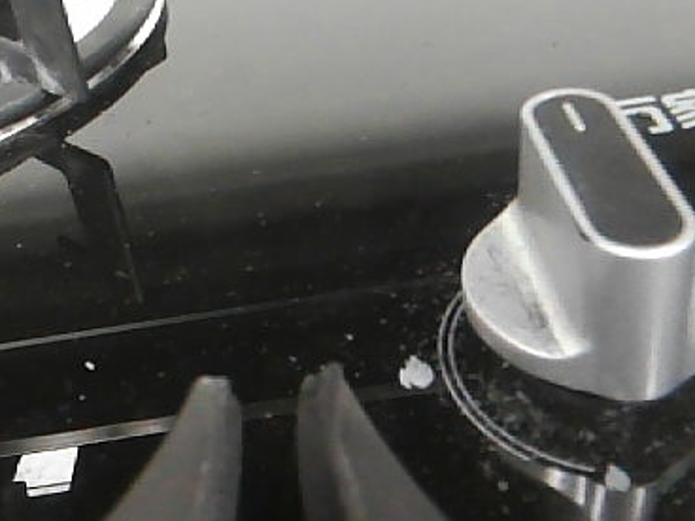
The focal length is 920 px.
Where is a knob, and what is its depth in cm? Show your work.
Position in the image: (597, 289)
Endpoints: (561, 384), (651, 154)
Size in the image = sqrt((651 - 561)^2 + (384 - 154)^2) = 247 px
Physical size: about 3.7 cm
Distance from the camera = focal length * physical size / size in the image = 920 * 3.7 / 247 = 13.8 cm
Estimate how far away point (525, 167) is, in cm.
15.5
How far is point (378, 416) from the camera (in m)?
0.158
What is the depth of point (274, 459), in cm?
11.5
